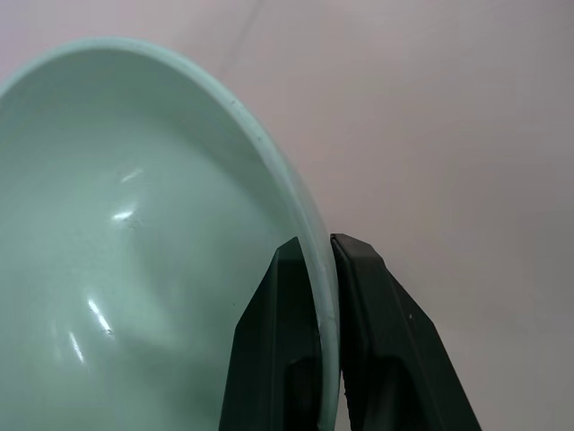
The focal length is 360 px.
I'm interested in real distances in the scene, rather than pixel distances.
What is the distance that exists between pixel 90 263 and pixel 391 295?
0.404ft

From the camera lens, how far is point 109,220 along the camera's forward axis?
0.14 meters

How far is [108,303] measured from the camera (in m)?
0.14

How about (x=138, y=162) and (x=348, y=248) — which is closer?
(x=348, y=248)

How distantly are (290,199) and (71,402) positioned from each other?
12.9 centimetres

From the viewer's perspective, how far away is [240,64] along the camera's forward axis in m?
0.18

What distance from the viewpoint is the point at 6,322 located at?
5.28 inches

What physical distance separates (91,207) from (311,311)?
0.359 ft

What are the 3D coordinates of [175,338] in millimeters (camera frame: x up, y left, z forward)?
(-45, 42, 132)

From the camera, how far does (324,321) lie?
0.07m

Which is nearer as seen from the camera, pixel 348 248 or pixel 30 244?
pixel 348 248

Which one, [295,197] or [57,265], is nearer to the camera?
[295,197]

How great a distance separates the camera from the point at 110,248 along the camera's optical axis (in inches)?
5.46

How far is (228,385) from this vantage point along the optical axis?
0.06 meters

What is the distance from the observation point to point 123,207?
0.441 ft

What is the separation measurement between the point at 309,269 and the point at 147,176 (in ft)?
0.28

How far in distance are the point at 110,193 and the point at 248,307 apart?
93mm

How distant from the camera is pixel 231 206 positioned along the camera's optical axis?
0.376 feet

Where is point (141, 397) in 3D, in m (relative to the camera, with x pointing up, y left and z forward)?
(-0.069, 0.056, 0.133)

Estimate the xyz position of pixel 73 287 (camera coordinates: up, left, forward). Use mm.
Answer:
(-28, 86, 141)

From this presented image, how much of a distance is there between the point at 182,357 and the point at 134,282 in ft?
0.11
